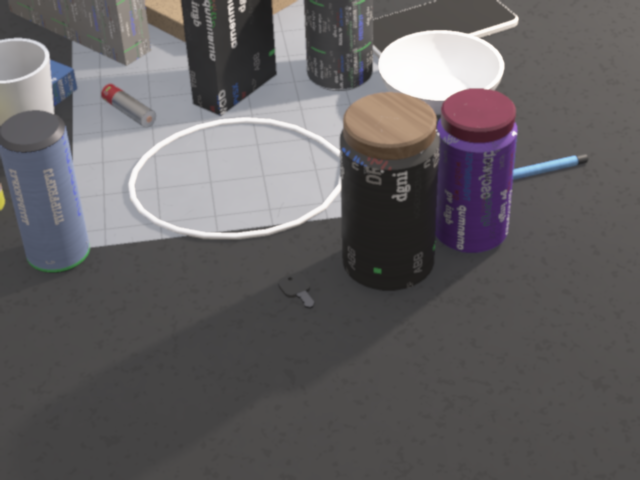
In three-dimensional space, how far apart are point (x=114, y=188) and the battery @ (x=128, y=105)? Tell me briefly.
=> Roughly 107 millimeters.
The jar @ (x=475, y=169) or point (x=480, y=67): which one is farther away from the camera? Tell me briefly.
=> Looks like point (x=480, y=67).
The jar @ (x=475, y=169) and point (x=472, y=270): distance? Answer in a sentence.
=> I'd say 95 millimeters.
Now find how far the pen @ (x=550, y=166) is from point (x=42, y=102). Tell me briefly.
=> 456 millimeters or so.
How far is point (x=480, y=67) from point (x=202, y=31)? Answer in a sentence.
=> It comes to 277 millimeters.
